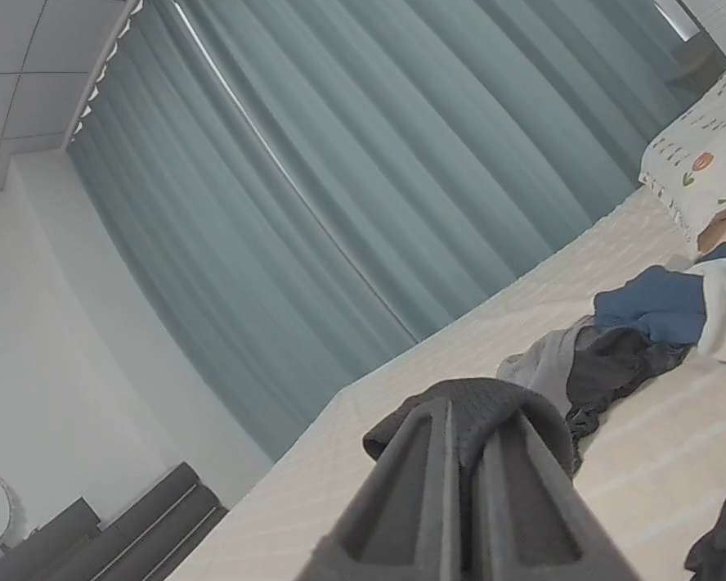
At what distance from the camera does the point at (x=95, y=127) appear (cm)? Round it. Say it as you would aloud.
two hundred sixty-nine centimetres

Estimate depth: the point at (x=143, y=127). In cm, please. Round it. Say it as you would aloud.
two hundred forty-two centimetres

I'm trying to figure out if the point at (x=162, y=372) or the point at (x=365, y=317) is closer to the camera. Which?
the point at (x=365, y=317)

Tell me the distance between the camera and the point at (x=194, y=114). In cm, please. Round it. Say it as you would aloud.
two hundred eighteen centimetres

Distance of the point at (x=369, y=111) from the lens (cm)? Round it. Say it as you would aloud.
one hundred seventy-one centimetres

